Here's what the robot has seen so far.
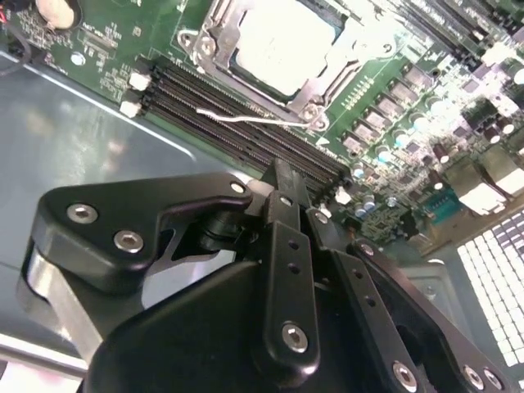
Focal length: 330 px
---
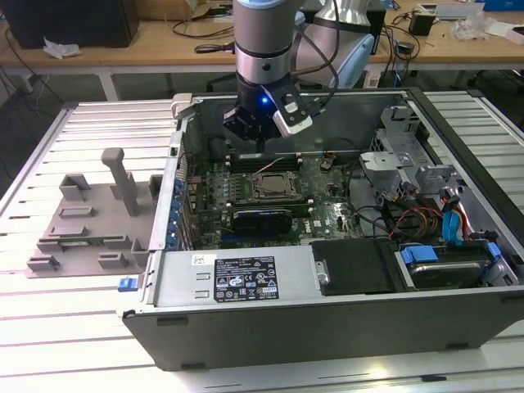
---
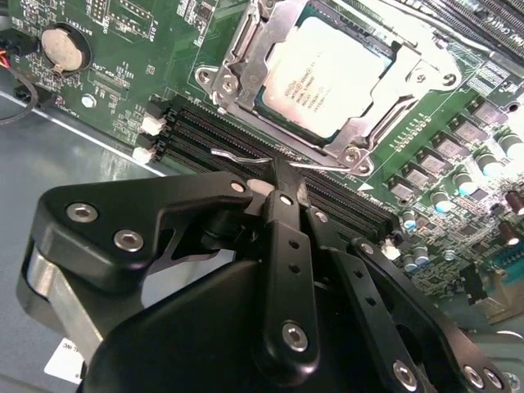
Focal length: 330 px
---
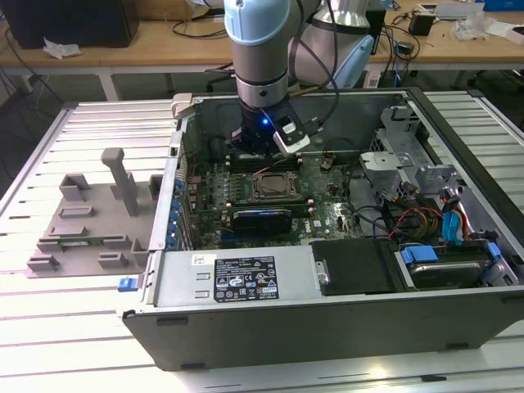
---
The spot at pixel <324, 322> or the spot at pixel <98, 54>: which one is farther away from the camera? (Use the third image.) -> spot at pixel <98, 54>
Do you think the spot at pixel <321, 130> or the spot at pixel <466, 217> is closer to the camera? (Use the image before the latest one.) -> spot at pixel <321, 130>
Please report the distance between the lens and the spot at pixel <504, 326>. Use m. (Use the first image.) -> 0.170
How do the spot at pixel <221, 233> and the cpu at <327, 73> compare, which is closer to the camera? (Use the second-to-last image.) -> spot at pixel <221, 233>
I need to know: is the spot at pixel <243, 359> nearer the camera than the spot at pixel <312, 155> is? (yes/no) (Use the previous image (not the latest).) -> Yes
